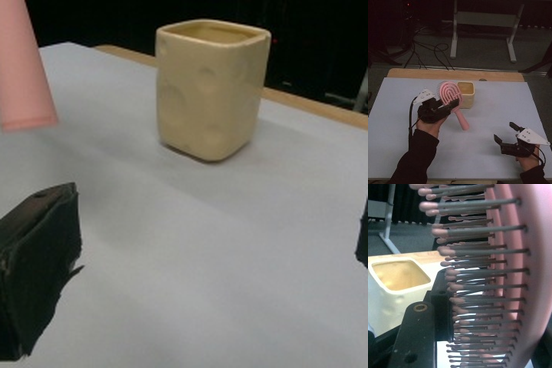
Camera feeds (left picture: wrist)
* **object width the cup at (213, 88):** 9.9 cm
